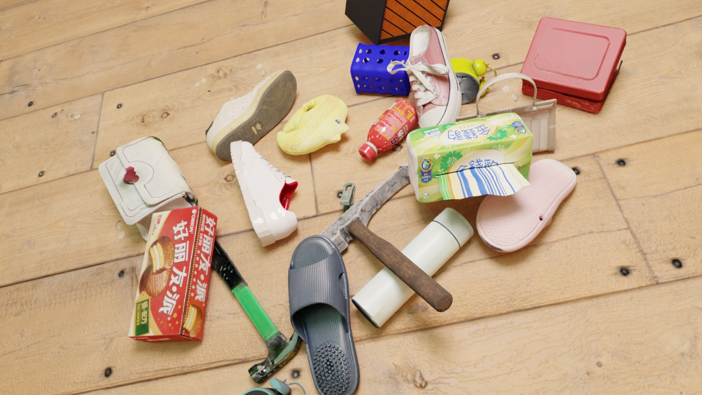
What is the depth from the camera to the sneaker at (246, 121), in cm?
109.2
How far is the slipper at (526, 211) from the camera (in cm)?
85.6
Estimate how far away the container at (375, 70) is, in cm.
105.6
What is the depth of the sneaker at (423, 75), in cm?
94.5
